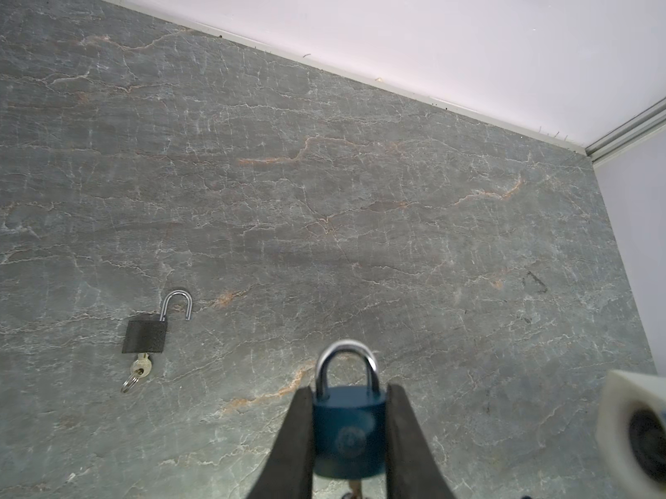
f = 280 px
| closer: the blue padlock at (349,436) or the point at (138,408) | The blue padlock at (349,436). |
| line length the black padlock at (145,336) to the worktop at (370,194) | 308 mm. |
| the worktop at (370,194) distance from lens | 406 mm. |
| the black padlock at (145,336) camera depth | 274 mm. |
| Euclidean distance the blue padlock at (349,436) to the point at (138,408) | 281 mm. |
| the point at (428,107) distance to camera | 498 mm. |
